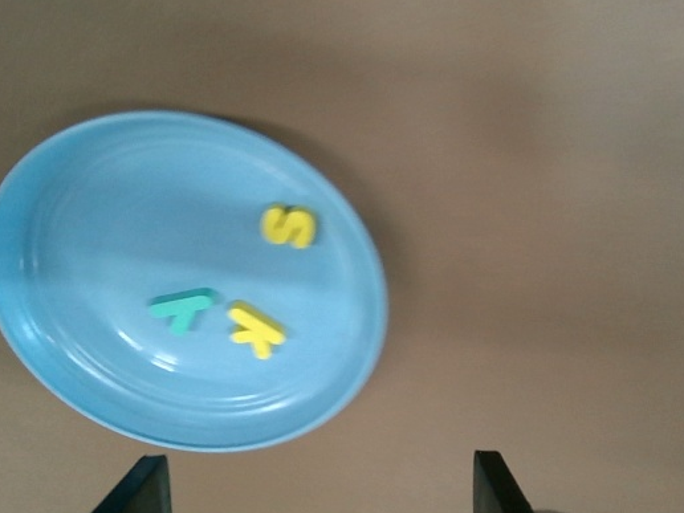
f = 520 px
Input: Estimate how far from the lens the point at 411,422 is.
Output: approx. 12.9 inches
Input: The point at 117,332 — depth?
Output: approx. 11.5 inches
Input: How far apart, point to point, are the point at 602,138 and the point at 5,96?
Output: approx. 11.0 inches
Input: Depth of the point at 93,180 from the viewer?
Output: approx. 9.8 inches
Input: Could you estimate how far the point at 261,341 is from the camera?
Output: approx. 11.2 inches
